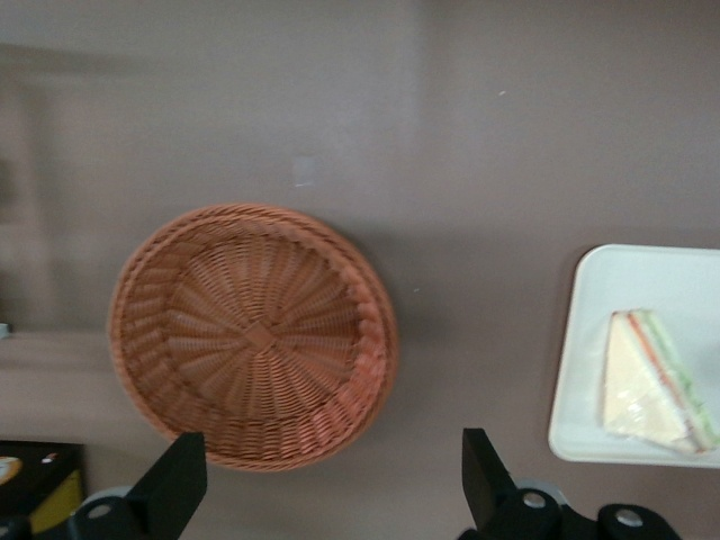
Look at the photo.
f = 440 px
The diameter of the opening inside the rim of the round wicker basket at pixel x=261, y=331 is 275 mm.
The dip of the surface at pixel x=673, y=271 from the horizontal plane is 1°.
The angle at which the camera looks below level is 78°.
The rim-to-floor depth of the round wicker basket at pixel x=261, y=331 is 50 mm.
